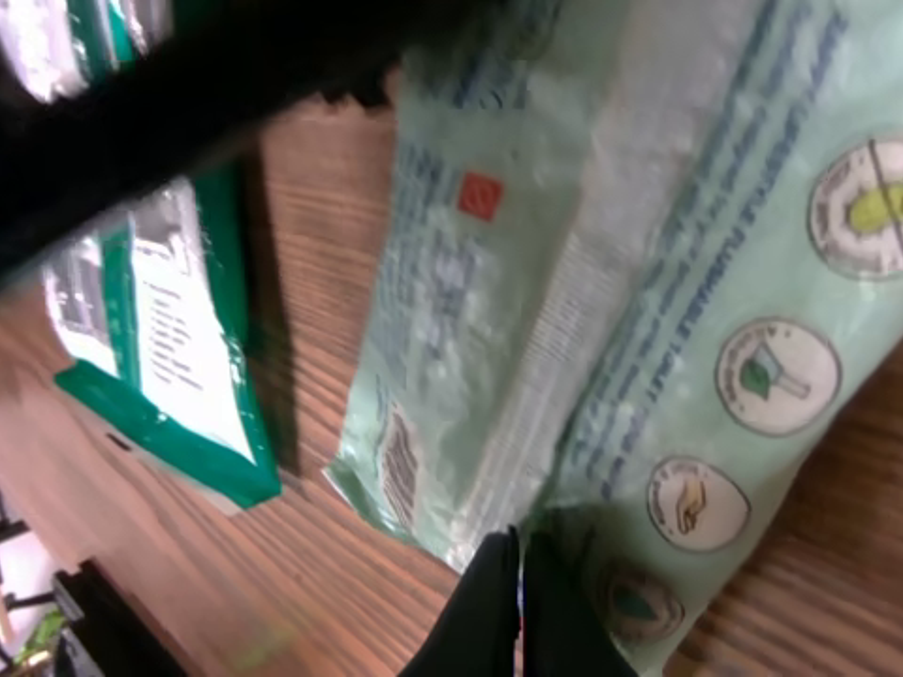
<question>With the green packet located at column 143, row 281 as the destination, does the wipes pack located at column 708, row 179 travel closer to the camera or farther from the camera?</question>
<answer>farther</answer>
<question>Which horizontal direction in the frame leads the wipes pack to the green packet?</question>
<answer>left</answer>
